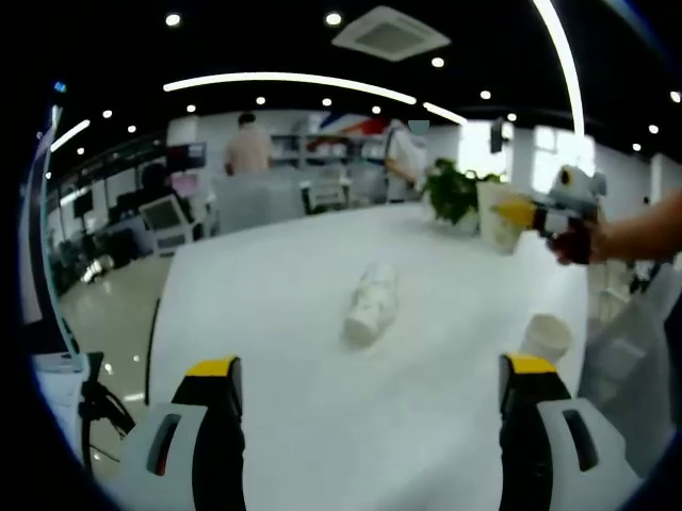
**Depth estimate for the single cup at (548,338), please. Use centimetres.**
20.8

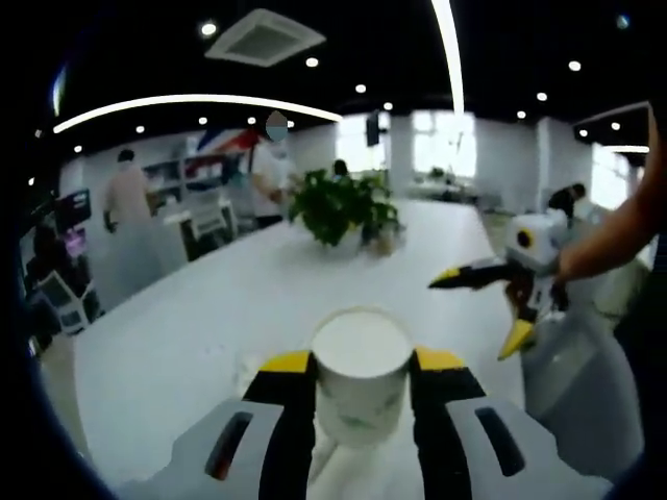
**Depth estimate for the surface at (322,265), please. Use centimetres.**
76.5

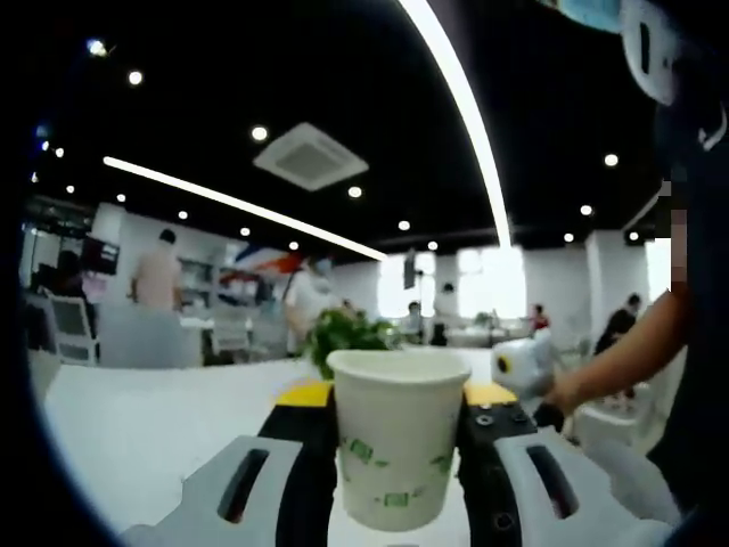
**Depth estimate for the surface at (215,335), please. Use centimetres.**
224.6

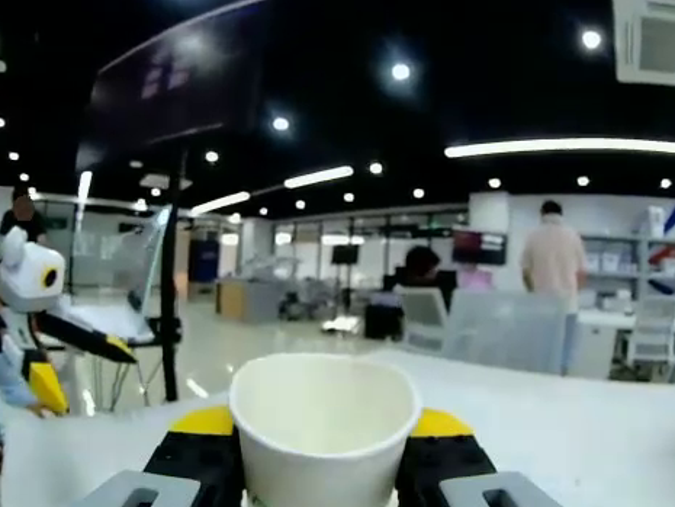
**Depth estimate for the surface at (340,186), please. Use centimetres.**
569.3

